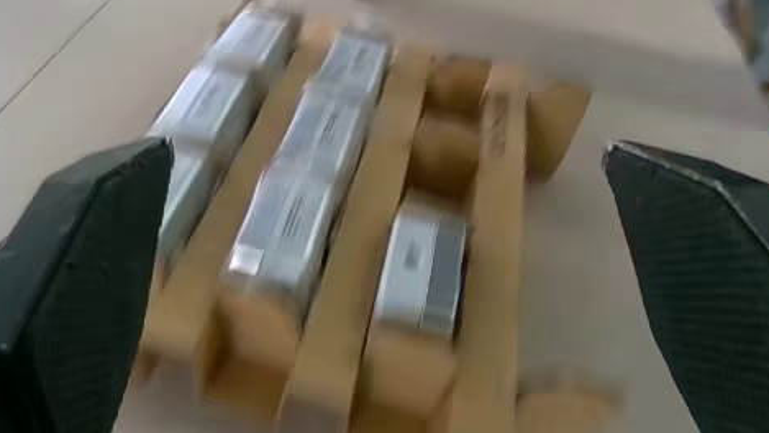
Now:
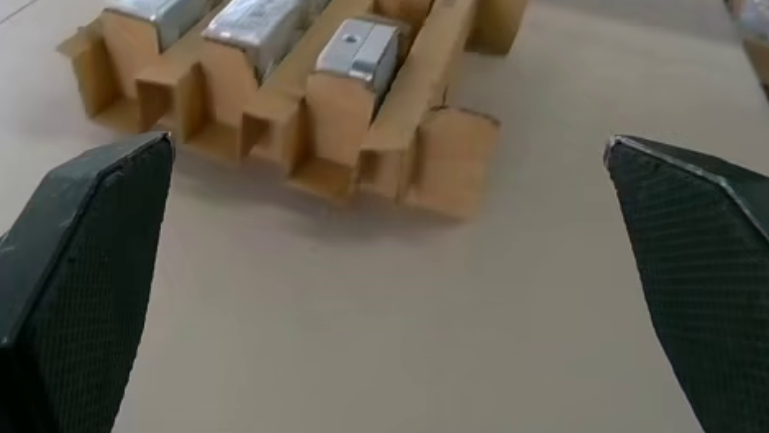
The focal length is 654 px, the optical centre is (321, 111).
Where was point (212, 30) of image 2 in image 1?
[238, 265]
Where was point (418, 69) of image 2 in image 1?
[490, 275]
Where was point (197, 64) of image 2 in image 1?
[216, 305]
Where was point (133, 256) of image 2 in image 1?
on the gripper
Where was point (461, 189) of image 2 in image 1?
out of view
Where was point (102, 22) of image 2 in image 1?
hidden
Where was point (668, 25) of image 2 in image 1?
[706, 118]
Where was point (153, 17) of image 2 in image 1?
hidden
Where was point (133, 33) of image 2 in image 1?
hidden
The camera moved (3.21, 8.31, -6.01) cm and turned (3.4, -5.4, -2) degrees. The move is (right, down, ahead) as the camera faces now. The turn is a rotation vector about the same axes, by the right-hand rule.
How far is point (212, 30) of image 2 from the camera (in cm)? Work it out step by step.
In image 1: (238, 265)
Lens distortion: small
Corrected for the turn = (238, 265) rotated by (-3.4, 5.4, 2) degrees = (293, 303)
Shift in y = 303 - 30 = 273 px
Pixels from centre = 303 - 111 = 192 px
Depth = (focal length * move down - pixels from centre * move ahead) / shift = (654 * 8.31 - 192 * (-6.01)) / 273 = (5434.74 - (-1153.92)) / 273 = 6588.66 / 273 = 24.1 cm
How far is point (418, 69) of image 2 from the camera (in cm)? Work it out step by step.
In image 1: (490, 275)
Lens distortion: small
Corrected for the turn = (490, 275) rotated by (-3.4, 5.4, 2) degrees = (554, 330)
Shift in y = 330 - 69 = 261 px
Pixels from centre = 330 - 111 = 219 px
Depth = (focal length * move down - pixels from centre * move ahead) / shift = (654 * 8.31 - 219 * (-6.01)) / 261 = (5434.74 - (-1316.19)) / 261 = 6750.93 / 261 = 25.9 cm
